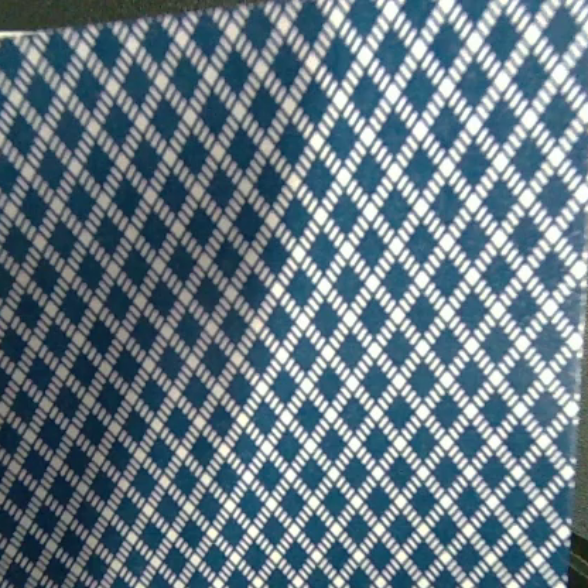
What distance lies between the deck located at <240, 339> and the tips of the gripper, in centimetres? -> 5.5 cm away.
